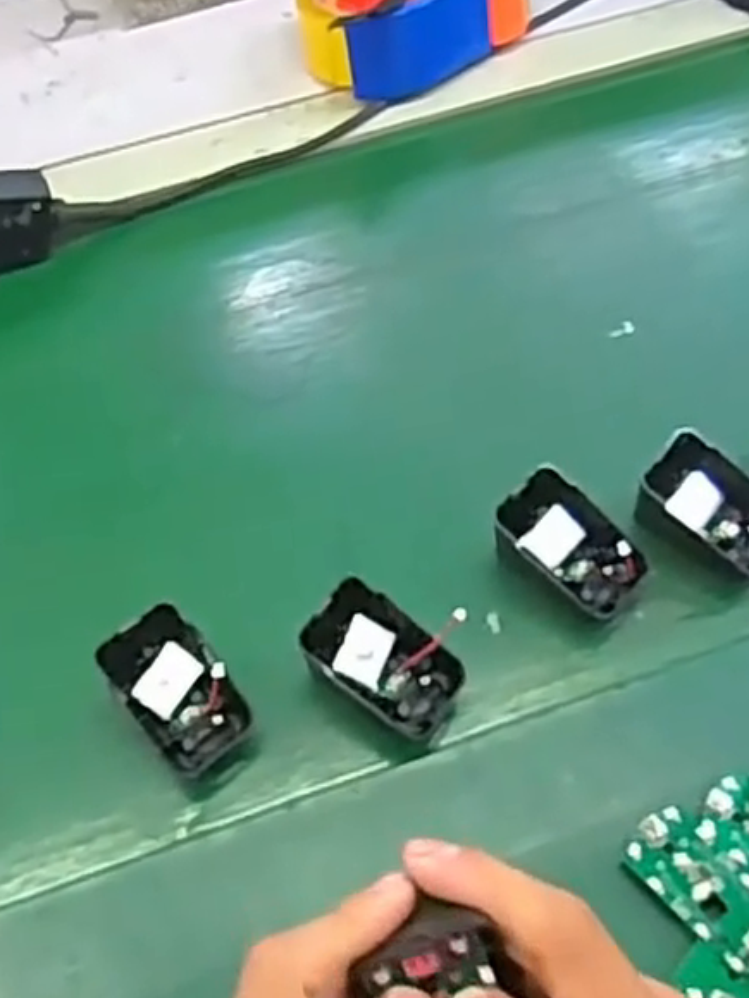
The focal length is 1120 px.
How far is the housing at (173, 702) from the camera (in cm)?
49.6
